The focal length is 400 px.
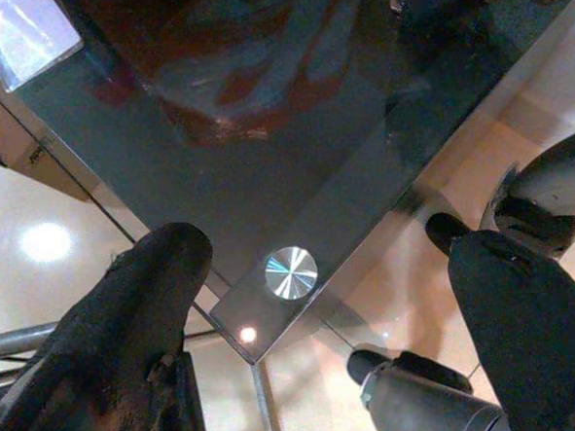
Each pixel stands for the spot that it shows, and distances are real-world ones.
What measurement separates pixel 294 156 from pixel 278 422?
620mm

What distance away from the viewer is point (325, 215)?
238 millimetres

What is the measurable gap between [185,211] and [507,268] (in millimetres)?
202

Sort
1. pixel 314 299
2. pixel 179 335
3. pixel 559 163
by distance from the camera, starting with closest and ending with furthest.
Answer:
pixel 179 335 → pixel 314 299 → pixel 559 163

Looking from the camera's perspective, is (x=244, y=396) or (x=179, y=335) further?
(x=244, y=396)

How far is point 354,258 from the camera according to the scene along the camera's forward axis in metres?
0.253

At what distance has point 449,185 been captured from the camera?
73.8 cm

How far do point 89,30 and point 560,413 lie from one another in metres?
0.327

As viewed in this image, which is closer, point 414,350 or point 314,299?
point 314,299

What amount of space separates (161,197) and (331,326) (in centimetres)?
56.3

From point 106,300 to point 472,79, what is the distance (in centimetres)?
24.3

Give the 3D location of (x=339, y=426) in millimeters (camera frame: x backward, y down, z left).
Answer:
(-701, 375, -92)

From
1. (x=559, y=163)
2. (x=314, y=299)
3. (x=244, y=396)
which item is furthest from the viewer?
(x=244, y=396)

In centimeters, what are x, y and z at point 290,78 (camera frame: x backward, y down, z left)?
(-25.8, -8.9, -0.2)

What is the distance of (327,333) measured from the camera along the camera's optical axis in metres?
0.730

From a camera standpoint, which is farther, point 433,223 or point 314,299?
point 433,223

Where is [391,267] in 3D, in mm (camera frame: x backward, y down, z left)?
(-752, 98, -198)

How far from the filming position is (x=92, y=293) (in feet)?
0.223

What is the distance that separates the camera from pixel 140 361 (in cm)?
6.5

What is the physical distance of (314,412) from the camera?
0.709 m

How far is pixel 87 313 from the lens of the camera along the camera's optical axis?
6.3 centimetres

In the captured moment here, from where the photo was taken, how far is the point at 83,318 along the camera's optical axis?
0.204 feet
